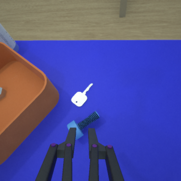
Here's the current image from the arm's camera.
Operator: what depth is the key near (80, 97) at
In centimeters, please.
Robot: Approx. 26.8 cm
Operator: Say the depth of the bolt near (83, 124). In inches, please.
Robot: Approx. 8.8 in
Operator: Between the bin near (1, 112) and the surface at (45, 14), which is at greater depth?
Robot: The surface at (45, 14)
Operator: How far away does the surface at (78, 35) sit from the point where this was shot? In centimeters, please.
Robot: Approx. 153.1 cm
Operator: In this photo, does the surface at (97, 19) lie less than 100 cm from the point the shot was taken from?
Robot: No
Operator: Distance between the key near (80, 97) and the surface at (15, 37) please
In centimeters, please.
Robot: Approx. 183.8 cm
